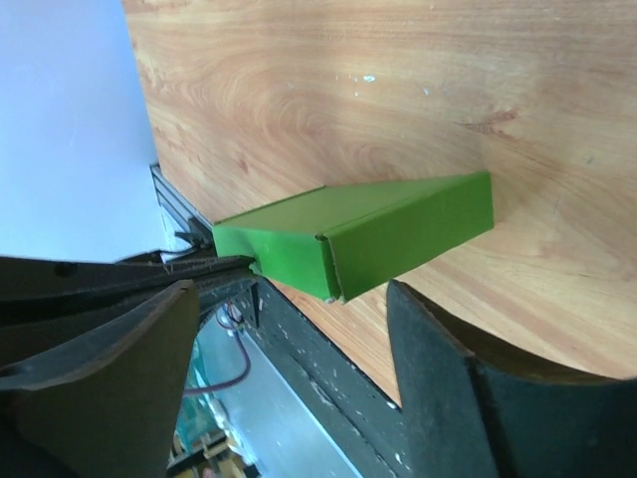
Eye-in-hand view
Please report the distance between the fingertips and the bright green thin cardboard box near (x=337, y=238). Measure in m.

0.029m.

